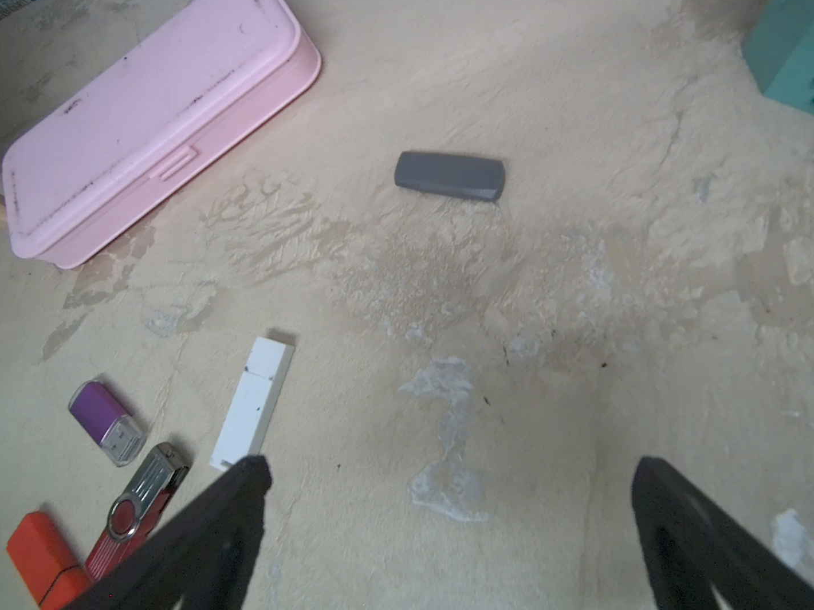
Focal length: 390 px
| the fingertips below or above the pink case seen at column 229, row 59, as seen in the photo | below |
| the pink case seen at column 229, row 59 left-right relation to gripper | left |
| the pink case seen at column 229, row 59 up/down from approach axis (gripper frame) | 8.7cm up |
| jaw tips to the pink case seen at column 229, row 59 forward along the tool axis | 17.9cm |
